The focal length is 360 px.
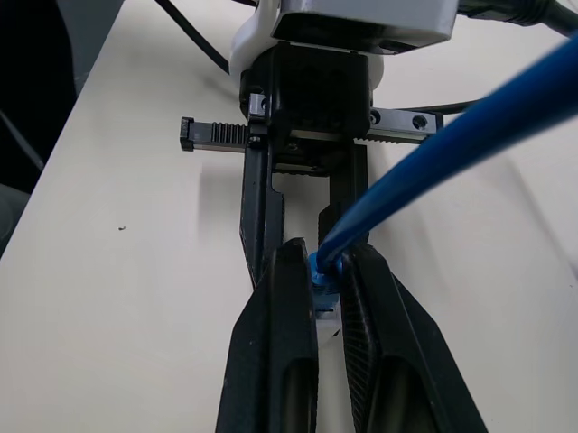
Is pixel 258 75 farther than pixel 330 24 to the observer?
Yes

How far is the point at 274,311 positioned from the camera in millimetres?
66

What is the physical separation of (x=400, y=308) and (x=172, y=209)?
0.420ft

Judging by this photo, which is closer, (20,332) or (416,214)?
(20,332)

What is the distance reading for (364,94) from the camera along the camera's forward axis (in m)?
0.122

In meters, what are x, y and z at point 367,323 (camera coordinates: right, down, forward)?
(0.015, 0.020, 0.065)

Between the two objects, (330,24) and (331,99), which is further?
(331,99)

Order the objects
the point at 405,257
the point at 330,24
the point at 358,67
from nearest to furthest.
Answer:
1. the point at 330,24
2. the point at 358,67
3. the point at 405,257

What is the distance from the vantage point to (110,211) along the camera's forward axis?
166mm

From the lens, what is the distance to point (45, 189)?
169 mm

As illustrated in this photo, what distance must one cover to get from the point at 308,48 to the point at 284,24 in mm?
29

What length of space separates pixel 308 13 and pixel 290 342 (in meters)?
0.069

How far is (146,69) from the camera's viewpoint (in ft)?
0.693

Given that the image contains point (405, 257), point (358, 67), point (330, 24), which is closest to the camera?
point (330, 24)

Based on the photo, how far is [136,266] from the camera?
154 millimetres

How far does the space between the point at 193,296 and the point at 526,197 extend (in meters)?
0.194

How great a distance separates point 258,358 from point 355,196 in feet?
0.281

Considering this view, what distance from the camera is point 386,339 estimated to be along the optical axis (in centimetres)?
6.1

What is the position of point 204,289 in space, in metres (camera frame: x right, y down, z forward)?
(-0.034, 0.031, 0.152)

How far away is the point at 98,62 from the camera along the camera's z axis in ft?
0.690

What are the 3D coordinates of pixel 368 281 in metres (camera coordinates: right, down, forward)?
(0.017, 0.013, 0.072)

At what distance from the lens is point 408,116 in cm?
13.8

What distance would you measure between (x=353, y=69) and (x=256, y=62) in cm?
3.4
